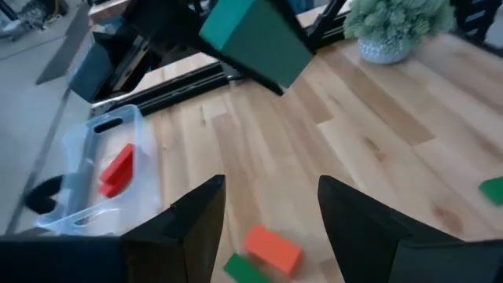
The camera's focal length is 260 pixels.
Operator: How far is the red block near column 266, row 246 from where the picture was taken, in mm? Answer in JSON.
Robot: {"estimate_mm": 280}
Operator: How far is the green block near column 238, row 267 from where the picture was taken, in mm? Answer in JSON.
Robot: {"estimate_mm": 287}
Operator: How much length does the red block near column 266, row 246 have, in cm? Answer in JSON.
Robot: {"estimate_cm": 6}
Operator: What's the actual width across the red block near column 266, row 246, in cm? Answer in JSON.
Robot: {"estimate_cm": 3}
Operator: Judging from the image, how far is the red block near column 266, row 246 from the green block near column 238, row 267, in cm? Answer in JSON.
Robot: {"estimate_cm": 4}
